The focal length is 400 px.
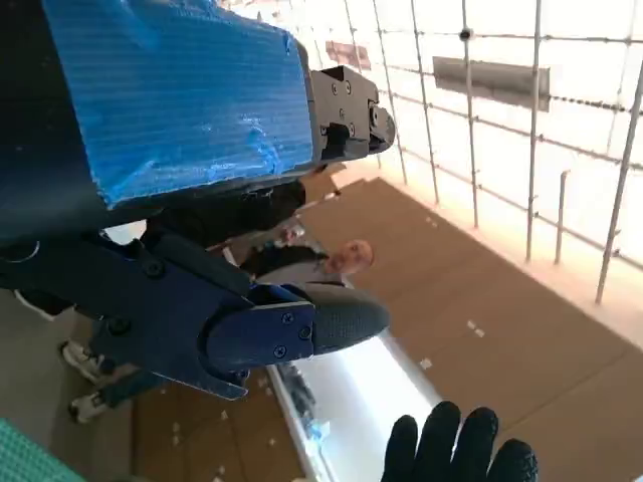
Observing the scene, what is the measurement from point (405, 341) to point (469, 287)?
1.695ft

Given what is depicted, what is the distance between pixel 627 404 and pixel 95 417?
235.4 centimetres

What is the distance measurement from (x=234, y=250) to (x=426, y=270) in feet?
5.572

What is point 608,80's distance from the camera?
2319 mm

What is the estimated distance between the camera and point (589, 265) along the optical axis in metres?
2.796

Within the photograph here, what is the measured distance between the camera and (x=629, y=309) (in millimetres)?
2426

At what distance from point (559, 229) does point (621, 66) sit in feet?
3.768

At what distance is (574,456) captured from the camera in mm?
1491

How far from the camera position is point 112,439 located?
199.2cm

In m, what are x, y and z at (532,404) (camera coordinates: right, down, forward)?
(0.920, 0.696, 1.689)

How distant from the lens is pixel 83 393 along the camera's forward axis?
193.6 centimetres

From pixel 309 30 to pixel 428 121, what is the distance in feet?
7.475

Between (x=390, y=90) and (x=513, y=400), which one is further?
(x=390, y=90)

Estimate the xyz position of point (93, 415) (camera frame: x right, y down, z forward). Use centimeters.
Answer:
(-107.7, 81.8, 185.6)

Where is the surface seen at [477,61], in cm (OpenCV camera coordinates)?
(119.3, -137.8, 296.2)

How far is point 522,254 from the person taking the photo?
10.179 ft

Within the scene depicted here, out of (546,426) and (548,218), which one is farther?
(548,218)

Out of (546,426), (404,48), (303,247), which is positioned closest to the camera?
(546,426)

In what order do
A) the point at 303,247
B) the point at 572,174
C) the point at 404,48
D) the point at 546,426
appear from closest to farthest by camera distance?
1. the point at 546,426
2. the point at 303,247
3. the point at 572,174
4. the point at 404,48

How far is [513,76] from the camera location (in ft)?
8.965

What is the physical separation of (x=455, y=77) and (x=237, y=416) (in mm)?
2984

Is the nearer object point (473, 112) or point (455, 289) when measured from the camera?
point (455, 289)

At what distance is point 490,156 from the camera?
3.405 m
